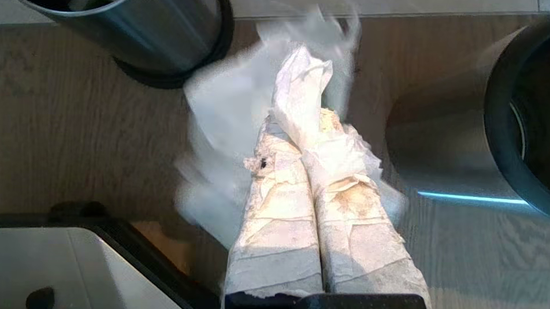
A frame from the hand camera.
1. What depth would a depth sensor at the camera report for point (x=137, y=155)?
1. 114.8 cm 2. 66.4 cm
2.
2. Estimate, in the real 3D scene, the distance from point (x=169, y=88) to point (x=178, y=208).
1. 10.8 cm 2. 15.2 cm 3. 30.3 cm 4. 21.5 cm
4.
3. Which of point (x=30, y=99) or point (x=195, y=34) is the shorter distance from the camera?
1. point (x=195, y=34) 2. point (x=30, y=99)
1.
4. What is the distance between the camera and point (x=169, y=88)?
1. 43.0 cm 2. 66.0 cm
2.
5. From the camera's point of view, is point (x=178, y=208) or point (x=430, y=97) farther away?
1. point (x=178, y=208) 2. point (x=430, y=97)
1.
6. Report the point-to-point distance between point (x=30, y=99) and point (x=430, y=97).
1. 187.6 cm 2. 68.0 cm 3. 40.9 cm 4. 112.9 cm
2.
